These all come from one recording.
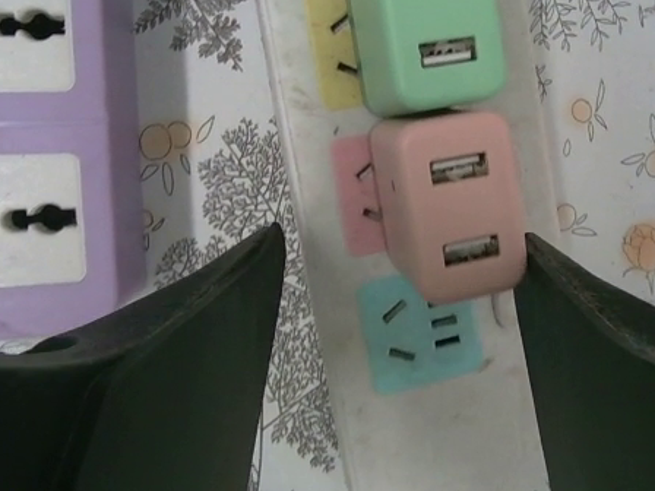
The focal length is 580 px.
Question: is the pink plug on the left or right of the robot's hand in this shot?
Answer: right

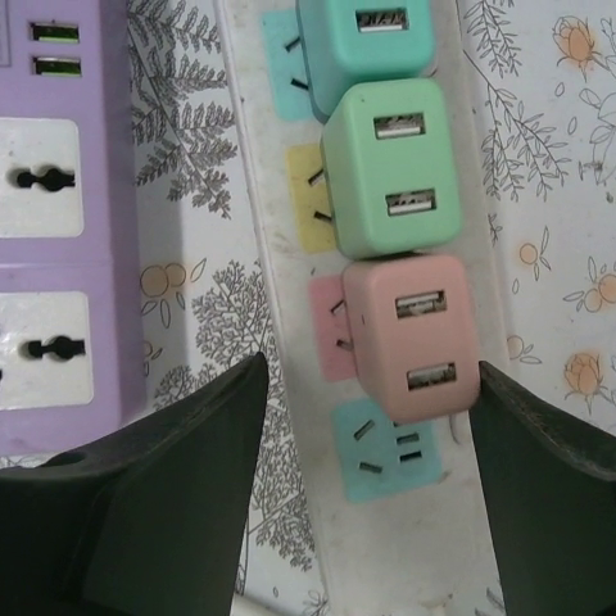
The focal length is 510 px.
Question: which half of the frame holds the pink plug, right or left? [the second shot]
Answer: right

